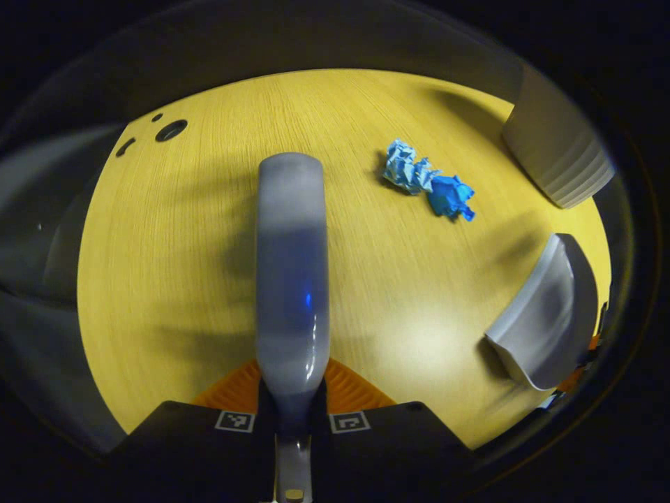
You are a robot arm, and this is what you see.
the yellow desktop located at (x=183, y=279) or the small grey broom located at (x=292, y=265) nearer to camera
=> small grey broom
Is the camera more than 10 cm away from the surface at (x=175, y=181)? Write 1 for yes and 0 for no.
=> 1
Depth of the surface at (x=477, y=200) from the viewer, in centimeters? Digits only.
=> 21.0
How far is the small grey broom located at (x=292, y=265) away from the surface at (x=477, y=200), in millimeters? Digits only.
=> 223
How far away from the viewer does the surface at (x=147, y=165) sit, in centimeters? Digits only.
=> 18.2
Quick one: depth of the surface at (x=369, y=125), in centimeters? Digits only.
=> 22.1
